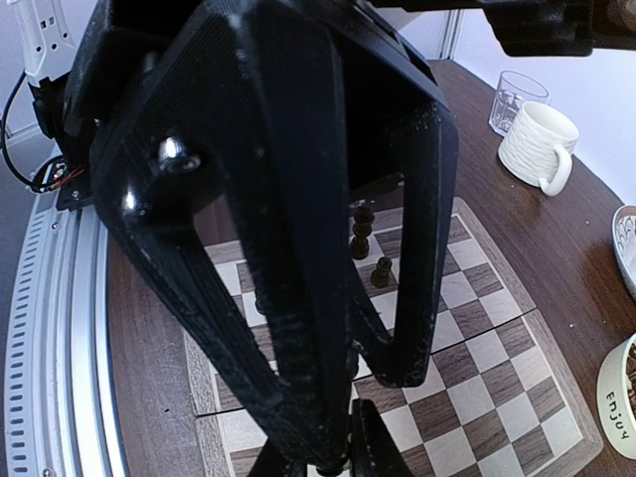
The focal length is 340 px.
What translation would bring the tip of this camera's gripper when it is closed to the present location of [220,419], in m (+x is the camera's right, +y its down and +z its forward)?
(-0.069, 0.067, 0.100)

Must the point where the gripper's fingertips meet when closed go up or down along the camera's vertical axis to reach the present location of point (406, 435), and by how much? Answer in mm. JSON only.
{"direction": "down", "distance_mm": 77}

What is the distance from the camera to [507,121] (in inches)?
17.73

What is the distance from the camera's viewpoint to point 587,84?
413 millimetres

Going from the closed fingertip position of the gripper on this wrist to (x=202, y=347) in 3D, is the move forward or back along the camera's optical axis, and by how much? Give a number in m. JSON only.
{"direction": "back", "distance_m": 0.027}

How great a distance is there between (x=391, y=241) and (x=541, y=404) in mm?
190

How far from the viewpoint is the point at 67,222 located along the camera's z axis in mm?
322

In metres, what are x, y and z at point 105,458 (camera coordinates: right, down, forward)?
(-0.164, 0.169, 0.179)

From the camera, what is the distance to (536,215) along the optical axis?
362 mm

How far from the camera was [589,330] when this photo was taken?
0.858ft

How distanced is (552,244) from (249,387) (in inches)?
15.45

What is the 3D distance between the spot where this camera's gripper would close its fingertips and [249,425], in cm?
13.1

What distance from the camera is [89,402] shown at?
20.5 cm

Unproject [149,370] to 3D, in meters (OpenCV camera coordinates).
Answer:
(-0.139, 0.108, 0.231)

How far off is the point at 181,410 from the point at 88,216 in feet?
0.844

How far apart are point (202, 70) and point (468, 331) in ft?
0.844

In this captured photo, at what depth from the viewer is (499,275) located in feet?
0.898

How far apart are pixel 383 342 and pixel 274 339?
0.172 ft

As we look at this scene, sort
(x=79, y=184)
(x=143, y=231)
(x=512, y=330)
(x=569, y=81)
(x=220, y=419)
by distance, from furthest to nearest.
(x=569, y=81)
(x=79, y=184)
(x=512, y=330)
(x=220, y=419)
(x=143, y=231)

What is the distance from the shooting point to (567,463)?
165 mm

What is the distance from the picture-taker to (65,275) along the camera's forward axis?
277 millimetres

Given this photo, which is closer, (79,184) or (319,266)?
(319,266)

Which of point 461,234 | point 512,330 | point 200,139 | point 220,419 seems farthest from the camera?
point 461,234

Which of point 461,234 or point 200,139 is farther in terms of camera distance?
point 461,234

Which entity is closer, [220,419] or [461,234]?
[220,419]

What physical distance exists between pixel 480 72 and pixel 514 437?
28.53 inches

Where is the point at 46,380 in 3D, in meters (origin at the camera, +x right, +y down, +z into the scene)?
(-0.244, 0.127, 0.208)
